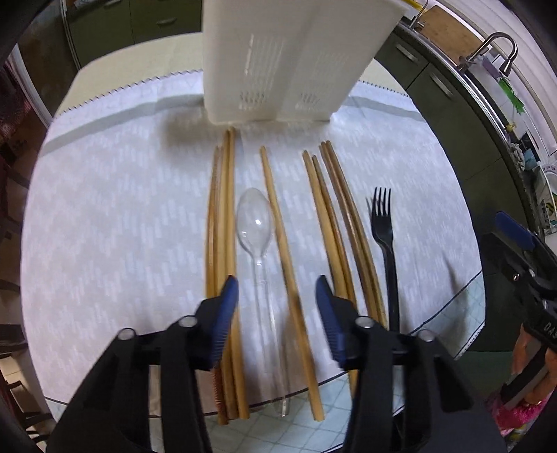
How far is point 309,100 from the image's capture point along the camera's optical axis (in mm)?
175

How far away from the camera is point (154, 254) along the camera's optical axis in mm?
139

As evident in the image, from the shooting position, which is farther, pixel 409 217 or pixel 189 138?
pixel 409 217

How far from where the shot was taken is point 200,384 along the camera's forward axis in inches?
4.68

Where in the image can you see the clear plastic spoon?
(256, 230)

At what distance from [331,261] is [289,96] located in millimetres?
148

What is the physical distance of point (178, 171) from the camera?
0.528 ft

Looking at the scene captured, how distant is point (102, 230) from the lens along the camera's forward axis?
0.13 m

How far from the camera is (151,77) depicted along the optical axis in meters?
0.19

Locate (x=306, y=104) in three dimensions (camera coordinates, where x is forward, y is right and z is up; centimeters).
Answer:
(18.0, 2.9, 12.0)

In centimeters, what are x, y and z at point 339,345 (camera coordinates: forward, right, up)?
(6.9, 2.3, -4.3)

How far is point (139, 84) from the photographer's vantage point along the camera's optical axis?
0.18m

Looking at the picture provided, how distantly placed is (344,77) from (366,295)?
193 mm

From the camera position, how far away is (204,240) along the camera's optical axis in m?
0.15

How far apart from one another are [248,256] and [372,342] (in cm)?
10.9

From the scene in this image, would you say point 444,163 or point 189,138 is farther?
point 444,163

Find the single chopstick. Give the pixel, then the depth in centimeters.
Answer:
(283, 244), 16.2 centimeters

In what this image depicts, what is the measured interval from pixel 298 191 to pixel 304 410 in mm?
187

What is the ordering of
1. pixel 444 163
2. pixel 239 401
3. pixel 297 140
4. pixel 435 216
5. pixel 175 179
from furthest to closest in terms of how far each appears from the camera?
pixel 444 163 → pixel 435 216 → pixel 297 140 → pixel 175 179 → pixel 239 401
